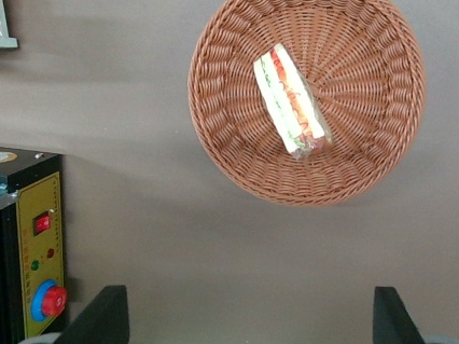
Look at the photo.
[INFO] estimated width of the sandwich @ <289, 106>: 6cm.
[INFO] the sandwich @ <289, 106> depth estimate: 48cm.
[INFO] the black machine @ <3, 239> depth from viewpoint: 51cm.
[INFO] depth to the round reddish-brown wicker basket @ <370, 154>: 56cm.
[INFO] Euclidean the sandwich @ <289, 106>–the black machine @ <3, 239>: 39cm.
